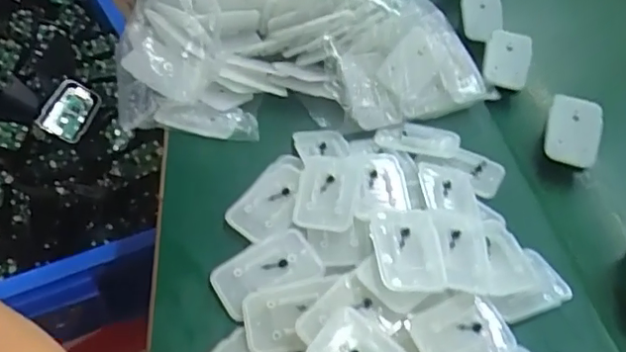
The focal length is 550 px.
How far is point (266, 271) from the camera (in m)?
0.36
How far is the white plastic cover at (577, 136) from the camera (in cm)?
47.0
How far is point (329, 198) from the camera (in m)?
0.40
